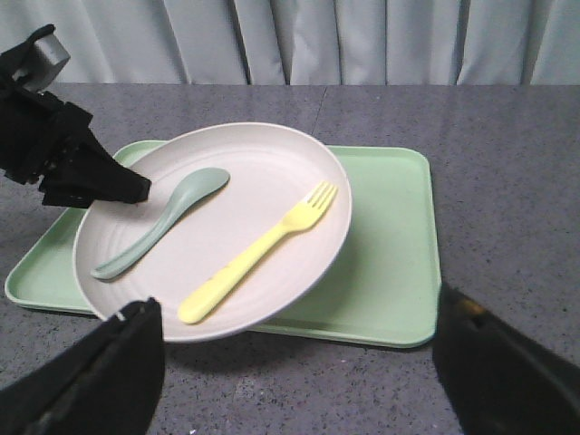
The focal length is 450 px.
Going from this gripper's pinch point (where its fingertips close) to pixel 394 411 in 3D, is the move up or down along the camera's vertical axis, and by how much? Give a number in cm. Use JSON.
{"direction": "down", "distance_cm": 10.2}

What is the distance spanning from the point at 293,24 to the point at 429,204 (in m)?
0.376

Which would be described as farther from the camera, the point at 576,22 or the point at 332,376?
the point at 576,22

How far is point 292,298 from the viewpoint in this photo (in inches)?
11.21

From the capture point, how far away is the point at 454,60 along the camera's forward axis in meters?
0.652

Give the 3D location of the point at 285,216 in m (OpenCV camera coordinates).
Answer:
(-0.002, 0.008, 0.370)

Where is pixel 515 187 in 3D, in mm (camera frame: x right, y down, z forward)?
(237, -21, 467)

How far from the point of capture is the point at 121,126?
2.131ft

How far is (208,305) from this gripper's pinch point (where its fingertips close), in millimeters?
212

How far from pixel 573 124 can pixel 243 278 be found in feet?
1.527

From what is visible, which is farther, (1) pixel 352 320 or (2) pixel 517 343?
(1) pixel 352 320

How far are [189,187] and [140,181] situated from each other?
0.042 m

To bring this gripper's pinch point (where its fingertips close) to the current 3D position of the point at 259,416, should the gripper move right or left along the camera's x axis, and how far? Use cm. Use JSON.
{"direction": "left", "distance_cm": 2.1}

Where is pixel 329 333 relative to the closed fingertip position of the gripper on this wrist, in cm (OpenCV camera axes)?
(2.8, 6.2, 21.5)

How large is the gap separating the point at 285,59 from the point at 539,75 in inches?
14.51

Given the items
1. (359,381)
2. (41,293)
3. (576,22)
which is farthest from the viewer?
(576,22)

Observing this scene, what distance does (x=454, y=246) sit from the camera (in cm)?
40.6

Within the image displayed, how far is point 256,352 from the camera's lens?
1.104 ft

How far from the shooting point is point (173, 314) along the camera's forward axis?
0.323 meters

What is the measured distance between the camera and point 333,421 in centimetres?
29.2

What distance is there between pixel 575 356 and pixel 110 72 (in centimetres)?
76.1

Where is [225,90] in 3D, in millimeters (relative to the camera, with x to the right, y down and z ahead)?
(-100, -188, 720)

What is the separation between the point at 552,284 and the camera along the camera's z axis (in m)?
0.365

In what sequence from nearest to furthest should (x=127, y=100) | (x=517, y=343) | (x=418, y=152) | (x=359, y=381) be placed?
(x=517, y=343), (x=359, y=381), (x=418, y=152), (x=127, y=100)

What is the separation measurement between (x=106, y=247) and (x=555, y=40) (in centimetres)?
61.1

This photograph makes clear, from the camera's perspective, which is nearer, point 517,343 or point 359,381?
point 517,343

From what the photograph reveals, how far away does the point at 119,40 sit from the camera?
28.76 inches
